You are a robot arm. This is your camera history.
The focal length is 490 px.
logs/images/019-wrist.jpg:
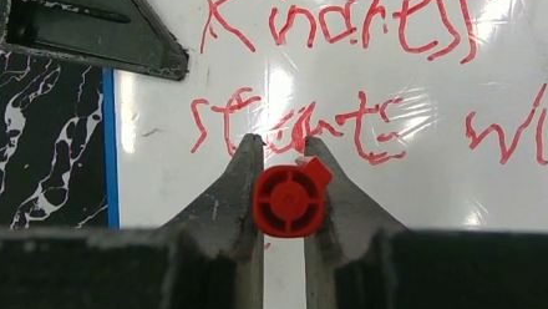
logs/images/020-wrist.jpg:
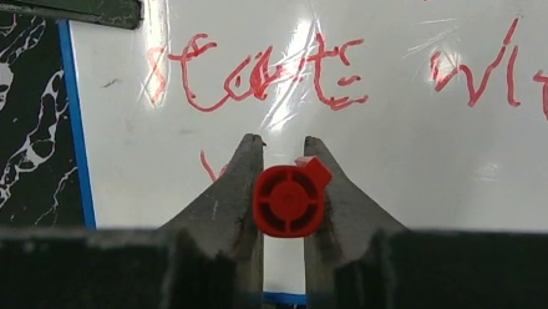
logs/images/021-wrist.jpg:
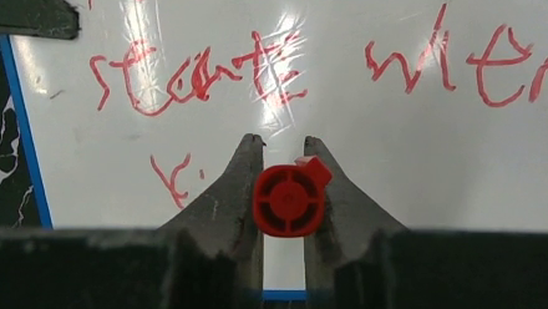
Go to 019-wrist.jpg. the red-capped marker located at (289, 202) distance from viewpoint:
9 cm
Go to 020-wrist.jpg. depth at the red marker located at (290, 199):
9 cm
